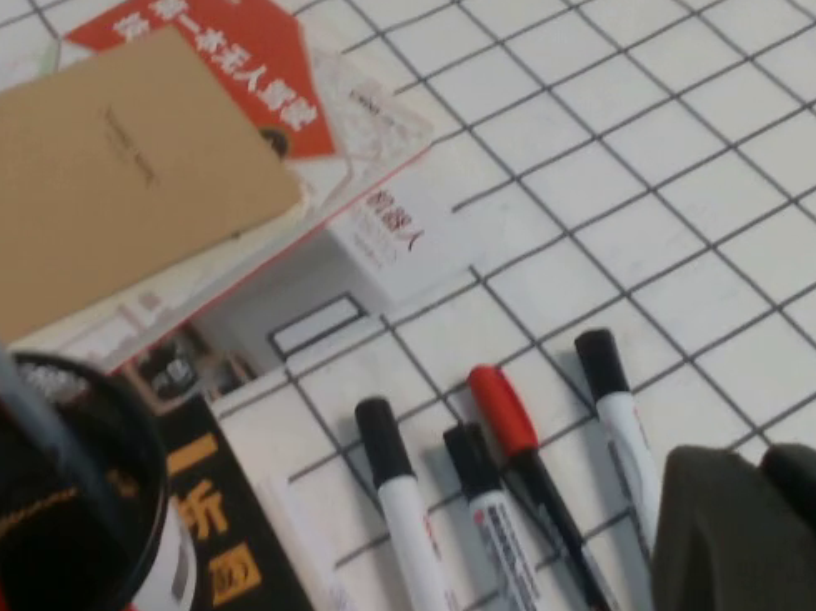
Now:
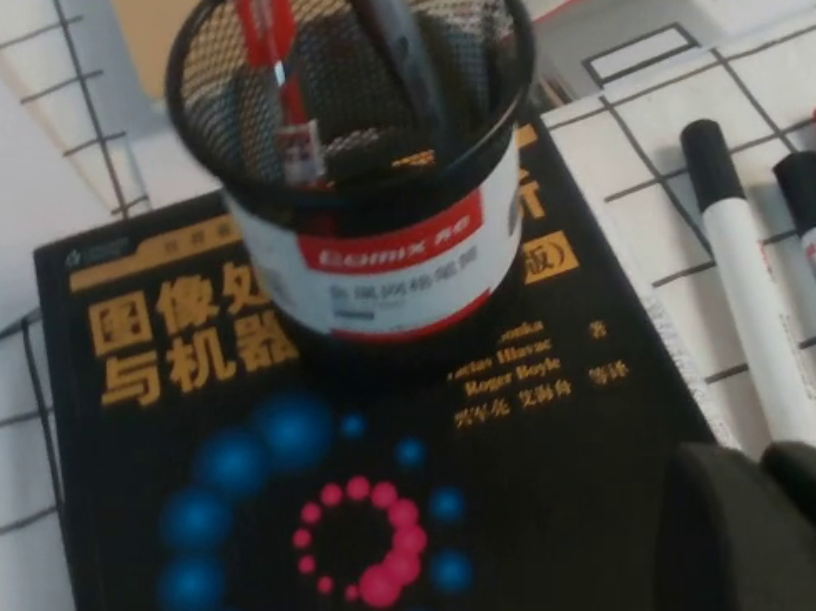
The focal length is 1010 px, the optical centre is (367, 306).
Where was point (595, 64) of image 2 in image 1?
[278, 337]
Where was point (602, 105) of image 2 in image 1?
[286, 379]
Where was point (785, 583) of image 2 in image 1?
on the gripper
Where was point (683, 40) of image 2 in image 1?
[354, 309]
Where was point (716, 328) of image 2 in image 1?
[397, 605]
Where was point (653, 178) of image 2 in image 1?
[335, 451]
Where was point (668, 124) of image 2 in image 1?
[345, 394]
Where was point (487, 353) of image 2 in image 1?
out of view
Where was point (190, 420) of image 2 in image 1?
out of view
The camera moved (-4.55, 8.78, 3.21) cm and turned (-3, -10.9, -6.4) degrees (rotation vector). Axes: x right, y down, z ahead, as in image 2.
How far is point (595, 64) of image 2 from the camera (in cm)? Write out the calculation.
Same point in image 1: (278, 337)
Lens distortion: small
Corrected for the turn = (278, 337) rotated by (3, 10.9, 6.4) degrees = (470, 285)
Parallax in y = 285 - 64 = 221 px
Pixels from centre = 285 - 306 = -21 px
Depth = (focal length · move down - pixels from centre · move ahead) / parallax = (1010 · 8.78 - (-21) · 3.21) / 221 = (8867.8 - (-67.41)) / 221 = 8935.21 / 221 = 40.4 cm
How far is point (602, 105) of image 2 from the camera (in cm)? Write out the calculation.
Same point in image 1: (286, 379)
Lens distortion: small
Corrected for the turn = (286, 379) rotated by (3, 10.9, 6.4) degrees = (474, 327)
Parallax in y = 327 - 105 = 222 px
Pixels from centre = 327 - 306 = 21 px
Depth = (focal length · move down - pixels from centre · move ahead) / parallax = (1010 · 8.78 - 21 · 3.21) / 222 = (8867.8 - 67.41) / 222 = 8800.39 / 222 = 39.6 cm
